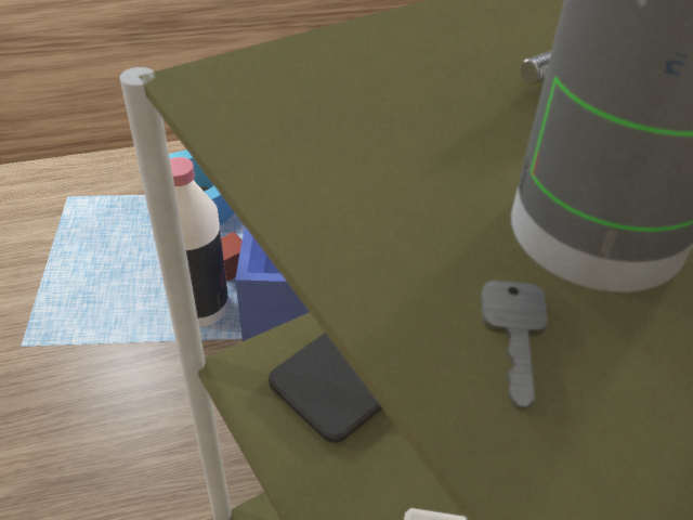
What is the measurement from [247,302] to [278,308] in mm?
33

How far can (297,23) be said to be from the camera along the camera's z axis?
1.294m

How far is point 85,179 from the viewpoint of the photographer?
3.339 ft

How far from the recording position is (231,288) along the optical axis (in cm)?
87.9

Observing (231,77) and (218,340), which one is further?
(218,340)

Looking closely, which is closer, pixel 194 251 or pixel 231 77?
pixel 231 77

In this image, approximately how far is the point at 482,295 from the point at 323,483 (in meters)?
0.239

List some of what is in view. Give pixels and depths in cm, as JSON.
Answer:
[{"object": "key", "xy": [518, 325], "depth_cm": 24.3}]

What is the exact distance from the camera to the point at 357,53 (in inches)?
14.72

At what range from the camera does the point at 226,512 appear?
25.88 inches

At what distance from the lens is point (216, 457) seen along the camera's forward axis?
589 millimetres

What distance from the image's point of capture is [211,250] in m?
0.769

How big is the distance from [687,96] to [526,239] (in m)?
0.082

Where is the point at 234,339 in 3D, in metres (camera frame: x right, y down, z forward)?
(-0.126, 0.090, 0.824)

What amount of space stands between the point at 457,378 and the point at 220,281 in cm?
60.4

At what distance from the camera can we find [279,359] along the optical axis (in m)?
0.517

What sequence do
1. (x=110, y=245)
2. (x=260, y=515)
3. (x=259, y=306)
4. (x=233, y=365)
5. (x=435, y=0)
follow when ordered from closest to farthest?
1. (x=435, y=0)
2. (x=233, y=365)
3. (x=260, y=515)
4. (x=259, y=306)
5. (x=110, y=245)

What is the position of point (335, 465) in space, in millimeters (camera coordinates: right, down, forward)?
(-7, 128, 459)
